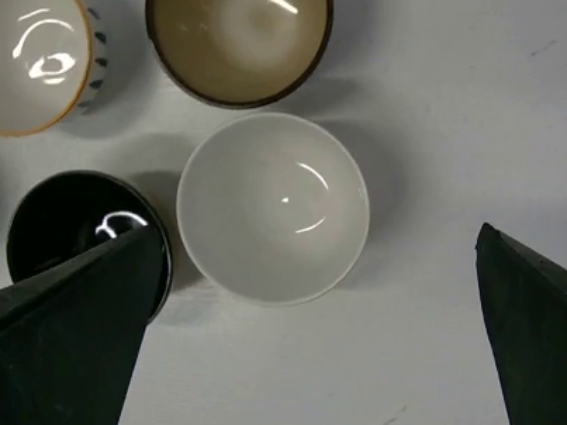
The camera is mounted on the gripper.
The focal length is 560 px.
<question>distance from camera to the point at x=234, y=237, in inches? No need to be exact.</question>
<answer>approx. 14 inches</answer>
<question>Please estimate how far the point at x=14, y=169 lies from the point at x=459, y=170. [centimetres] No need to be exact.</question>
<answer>approx. 32 centimetres</answer>
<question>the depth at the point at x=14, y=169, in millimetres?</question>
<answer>approx. 429 millimetres</answer>
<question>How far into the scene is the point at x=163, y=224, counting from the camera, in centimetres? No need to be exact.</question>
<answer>approx. 41 centimetres</answer>
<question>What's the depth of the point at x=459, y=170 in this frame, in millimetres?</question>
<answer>approx. 362 millimetres</answer>
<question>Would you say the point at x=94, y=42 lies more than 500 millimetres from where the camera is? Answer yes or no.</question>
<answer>no</answer>
